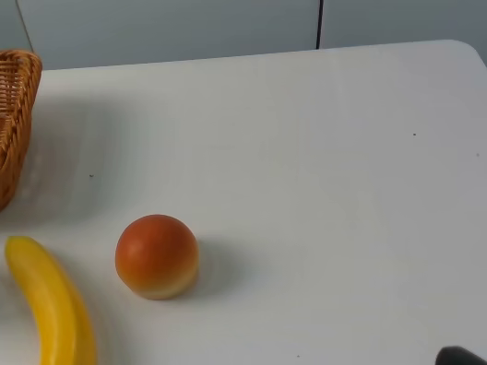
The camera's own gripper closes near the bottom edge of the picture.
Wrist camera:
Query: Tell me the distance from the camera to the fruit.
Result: about 41.3 centimetres
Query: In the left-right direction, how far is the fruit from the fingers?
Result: left: 2.1 centimetres
